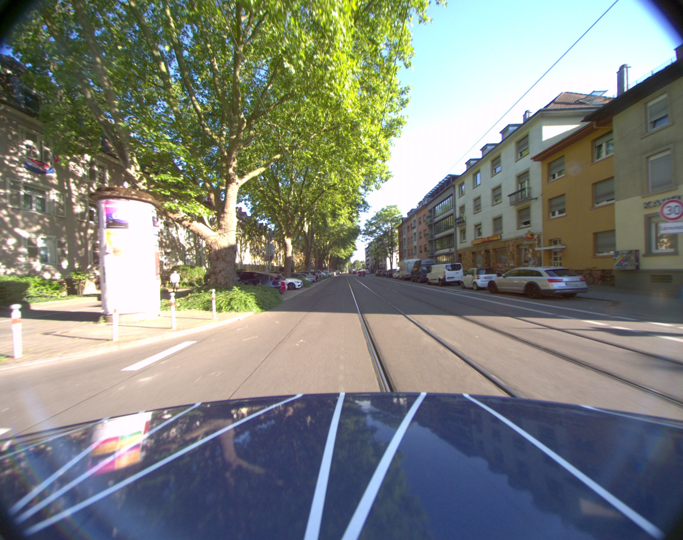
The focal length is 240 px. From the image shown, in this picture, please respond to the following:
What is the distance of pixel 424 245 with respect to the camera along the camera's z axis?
4718cm

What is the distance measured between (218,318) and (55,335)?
3.90 meters

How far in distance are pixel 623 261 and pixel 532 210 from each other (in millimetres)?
8720

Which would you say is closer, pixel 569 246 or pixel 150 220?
pixel 150 220

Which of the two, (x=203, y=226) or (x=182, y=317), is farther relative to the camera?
(x=203, y=226)

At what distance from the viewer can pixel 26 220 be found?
13.1 metres

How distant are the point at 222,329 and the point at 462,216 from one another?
31.8 m

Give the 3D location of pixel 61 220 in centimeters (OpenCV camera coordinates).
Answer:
(-1728, -321, 1470)

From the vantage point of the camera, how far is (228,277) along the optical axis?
11.5m

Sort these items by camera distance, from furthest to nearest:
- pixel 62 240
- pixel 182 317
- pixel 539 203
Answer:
1. pixel 539 203
2. pixel 62 240
3. pixel 182 317

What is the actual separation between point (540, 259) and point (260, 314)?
21.7m

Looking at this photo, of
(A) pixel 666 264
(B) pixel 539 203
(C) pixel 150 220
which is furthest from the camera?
(B) pixel 539 203

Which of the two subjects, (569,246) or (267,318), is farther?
(569,246)

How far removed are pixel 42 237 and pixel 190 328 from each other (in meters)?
14.9

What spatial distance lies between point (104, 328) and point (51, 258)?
12.8m

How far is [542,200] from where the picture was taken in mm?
19048

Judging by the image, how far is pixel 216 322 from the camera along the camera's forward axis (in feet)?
25.3

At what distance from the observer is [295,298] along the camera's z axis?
1520 centimetres

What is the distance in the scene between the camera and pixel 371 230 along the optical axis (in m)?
62.8

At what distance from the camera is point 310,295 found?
16.6 meters

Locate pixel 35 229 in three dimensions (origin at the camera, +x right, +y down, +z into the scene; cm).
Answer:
(-1728, -241, 1346)

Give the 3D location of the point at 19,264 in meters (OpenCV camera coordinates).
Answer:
(-17.21, -0.44, 12.78)

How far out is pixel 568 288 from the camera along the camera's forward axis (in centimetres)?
1020
